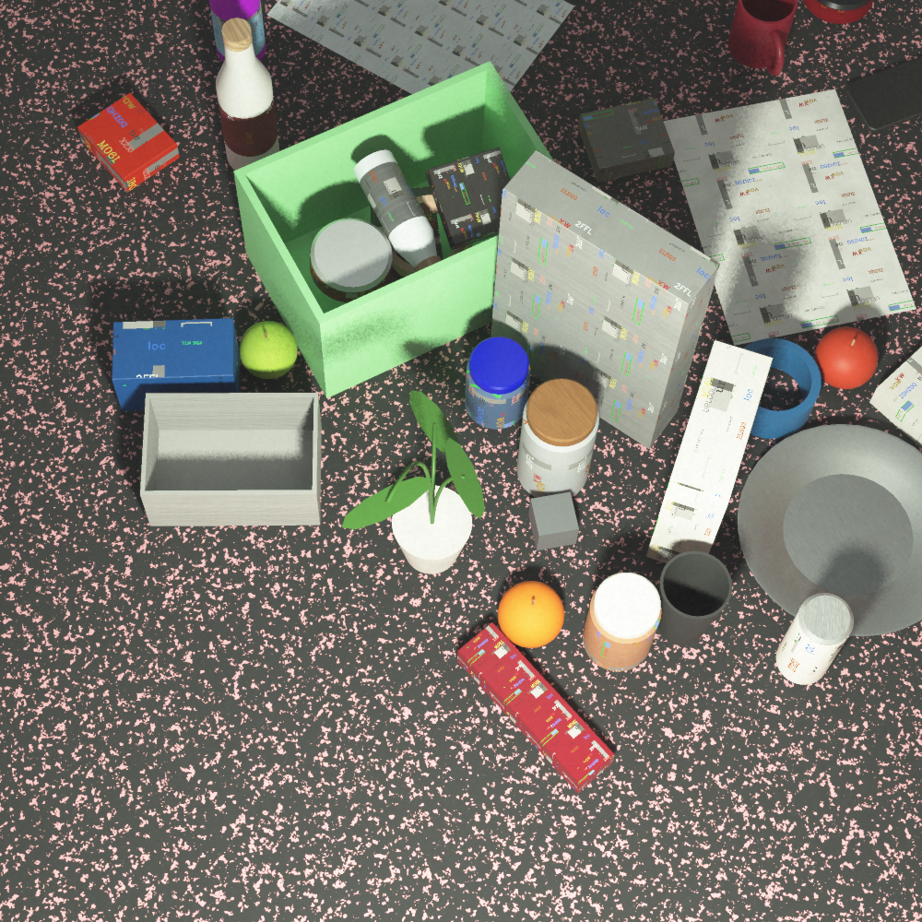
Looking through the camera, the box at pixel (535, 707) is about 1.91 m away.
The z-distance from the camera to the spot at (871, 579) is 2.00 m.
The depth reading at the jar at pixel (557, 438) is 1.90 m.
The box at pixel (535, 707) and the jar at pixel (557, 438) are 0.27 m apart.
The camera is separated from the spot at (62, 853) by 1.87 m.
